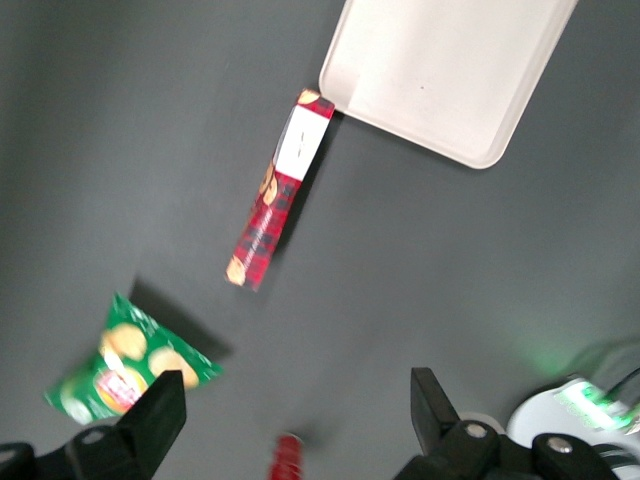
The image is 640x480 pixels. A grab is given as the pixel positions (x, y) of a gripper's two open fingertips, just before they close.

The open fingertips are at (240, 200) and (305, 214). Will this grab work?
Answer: Yes

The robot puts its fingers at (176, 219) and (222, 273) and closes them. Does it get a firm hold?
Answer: No

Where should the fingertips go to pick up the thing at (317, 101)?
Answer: [[259, 184], [300, 202]]

